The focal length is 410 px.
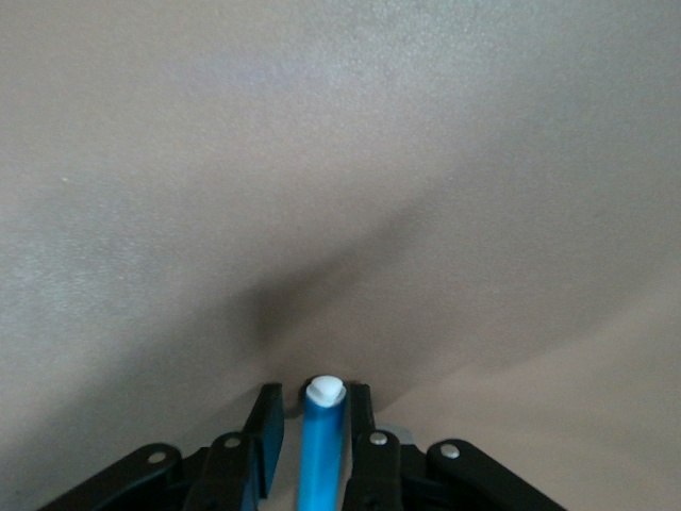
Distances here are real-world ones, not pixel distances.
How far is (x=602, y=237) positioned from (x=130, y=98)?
0.565 feet

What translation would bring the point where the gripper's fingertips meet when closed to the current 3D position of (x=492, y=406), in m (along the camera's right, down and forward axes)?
(0.072, 0.002, 0.006)

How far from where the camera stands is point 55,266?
142 mm

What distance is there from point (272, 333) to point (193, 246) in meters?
0.043

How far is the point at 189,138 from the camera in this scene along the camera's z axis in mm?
134

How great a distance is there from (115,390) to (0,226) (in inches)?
2.76

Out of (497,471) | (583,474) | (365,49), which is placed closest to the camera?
(497,471)

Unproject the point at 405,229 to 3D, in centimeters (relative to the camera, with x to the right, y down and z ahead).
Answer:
(2.2, -1.0, 14.7)

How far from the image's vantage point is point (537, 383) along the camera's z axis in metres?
0.168

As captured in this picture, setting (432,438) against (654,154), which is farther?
(432,438)

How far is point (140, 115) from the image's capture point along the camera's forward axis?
132 mm

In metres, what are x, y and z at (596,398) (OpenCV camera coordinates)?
(0.107, 0.060, 0.172)

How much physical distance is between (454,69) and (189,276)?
115 millimetres

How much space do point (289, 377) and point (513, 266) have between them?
9.5 cm

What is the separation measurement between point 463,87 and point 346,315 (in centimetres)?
8.9

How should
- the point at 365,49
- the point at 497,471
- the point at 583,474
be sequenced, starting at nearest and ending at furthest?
the point at 497,471
the point at 365,49
the point at 583,474

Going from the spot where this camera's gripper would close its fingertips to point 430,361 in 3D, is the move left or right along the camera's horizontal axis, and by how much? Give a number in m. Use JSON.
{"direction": "right", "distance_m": 0.045}

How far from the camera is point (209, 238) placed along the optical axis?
0.471 ft

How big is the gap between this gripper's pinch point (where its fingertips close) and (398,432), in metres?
0.036

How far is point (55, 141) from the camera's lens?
0.433 ft

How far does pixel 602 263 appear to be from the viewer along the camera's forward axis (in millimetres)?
156

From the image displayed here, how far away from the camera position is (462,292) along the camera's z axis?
0.509 feet

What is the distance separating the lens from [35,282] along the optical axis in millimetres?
143

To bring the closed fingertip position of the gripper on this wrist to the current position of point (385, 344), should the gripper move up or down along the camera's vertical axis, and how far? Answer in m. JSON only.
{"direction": "up", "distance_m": 0.026}

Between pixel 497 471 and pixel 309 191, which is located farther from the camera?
pixel 309 191

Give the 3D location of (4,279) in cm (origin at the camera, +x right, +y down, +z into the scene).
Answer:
(-11.8, 0.8, 14.2)
